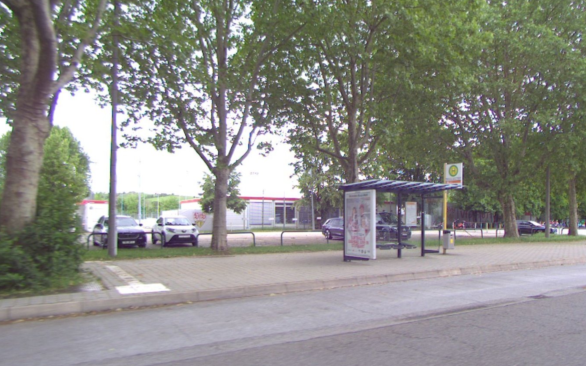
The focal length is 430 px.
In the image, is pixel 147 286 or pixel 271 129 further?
pixel 271 129

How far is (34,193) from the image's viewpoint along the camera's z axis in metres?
9.28

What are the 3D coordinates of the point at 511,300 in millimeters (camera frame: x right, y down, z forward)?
(4257, 2198, 8091)

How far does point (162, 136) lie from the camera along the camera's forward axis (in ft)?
78.6

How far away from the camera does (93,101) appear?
24.5 metres

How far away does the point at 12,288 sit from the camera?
8.07 metres

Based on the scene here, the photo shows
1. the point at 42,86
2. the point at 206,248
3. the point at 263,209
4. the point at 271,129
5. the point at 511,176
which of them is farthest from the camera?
the point at 263,209

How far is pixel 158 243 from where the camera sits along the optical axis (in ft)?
70.4

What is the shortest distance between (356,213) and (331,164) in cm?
3231

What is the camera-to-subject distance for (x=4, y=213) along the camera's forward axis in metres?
8.61

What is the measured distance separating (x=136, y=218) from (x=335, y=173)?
35136 mm

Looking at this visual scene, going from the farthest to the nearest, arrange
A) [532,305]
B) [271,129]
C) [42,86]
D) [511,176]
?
[511,176], [271,129], [42,86], [532,305]

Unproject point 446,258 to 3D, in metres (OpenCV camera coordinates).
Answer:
(5.05, 2.38, 13.81)

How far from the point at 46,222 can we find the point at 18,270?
1.03 meters

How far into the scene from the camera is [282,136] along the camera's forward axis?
73.8ft

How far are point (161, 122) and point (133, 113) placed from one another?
1.18 metres

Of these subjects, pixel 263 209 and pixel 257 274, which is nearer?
pixel 257 274

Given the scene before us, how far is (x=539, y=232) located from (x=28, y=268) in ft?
115

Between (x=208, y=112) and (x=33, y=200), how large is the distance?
1262 centimetres

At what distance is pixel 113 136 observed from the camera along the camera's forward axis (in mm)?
16377

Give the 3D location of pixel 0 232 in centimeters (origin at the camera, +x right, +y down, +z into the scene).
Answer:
(-570, 93, 850)

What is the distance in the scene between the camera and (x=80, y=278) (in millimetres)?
9081

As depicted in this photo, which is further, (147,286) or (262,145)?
(262,145)
